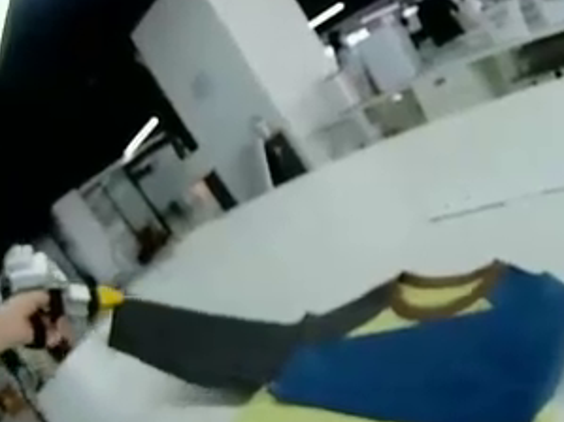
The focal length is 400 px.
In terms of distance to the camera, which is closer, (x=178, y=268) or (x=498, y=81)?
(x=178, y=268)

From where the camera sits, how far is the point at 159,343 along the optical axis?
538 mm

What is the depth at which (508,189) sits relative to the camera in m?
0.501

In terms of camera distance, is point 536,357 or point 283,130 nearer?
point 536,357

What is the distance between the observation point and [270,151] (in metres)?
3.000

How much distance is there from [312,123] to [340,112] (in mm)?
358

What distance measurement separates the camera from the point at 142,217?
6229 mm

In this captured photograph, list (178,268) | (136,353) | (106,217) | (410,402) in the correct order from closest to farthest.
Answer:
(410,402) < (136,353) < (178,268) < (106,217)

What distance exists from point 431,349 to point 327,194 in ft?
2.440

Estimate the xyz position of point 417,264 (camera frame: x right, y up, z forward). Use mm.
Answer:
(170, -66, 479)

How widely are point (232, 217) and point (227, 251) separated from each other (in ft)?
1.552

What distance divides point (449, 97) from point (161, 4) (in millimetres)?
2552

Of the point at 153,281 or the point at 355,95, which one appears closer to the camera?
the point at 153,281

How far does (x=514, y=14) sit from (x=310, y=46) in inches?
76.88

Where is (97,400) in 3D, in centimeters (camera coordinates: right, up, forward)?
(-46.8, -42.1, 81.3)

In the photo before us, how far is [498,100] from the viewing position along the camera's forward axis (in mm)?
928

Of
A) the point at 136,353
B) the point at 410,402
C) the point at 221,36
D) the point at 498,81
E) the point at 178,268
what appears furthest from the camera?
the point at 221,36

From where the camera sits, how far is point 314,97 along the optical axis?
3.276 meters

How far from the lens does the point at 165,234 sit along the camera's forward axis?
6.542 m

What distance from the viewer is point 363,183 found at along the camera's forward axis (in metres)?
0.955

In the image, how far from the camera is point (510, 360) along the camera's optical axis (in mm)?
255

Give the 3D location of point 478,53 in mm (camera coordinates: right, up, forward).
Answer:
(1113, 995, 2082)

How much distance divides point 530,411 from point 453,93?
2412mm
